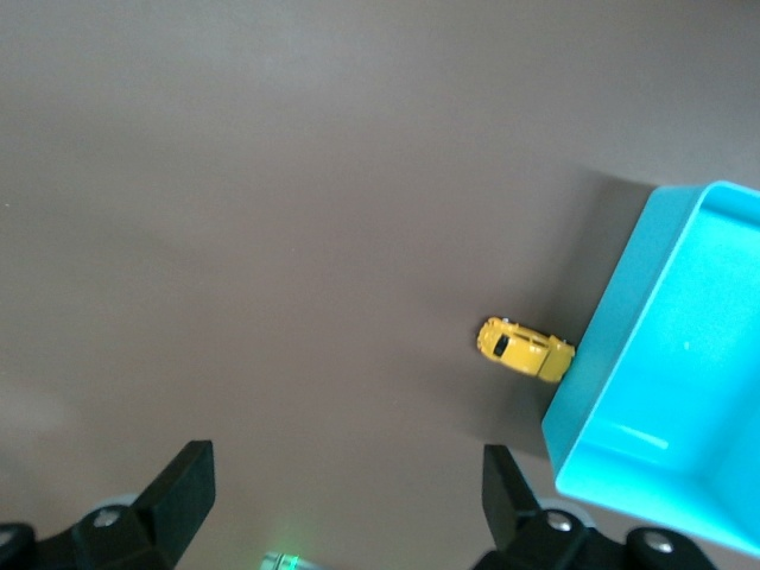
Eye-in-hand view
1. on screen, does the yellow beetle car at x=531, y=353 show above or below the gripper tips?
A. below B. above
B
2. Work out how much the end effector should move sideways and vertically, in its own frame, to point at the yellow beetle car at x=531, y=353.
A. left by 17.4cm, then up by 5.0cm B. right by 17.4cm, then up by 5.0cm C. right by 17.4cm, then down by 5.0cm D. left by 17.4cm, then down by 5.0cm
C
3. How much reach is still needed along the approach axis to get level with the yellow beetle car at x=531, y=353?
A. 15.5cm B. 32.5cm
B
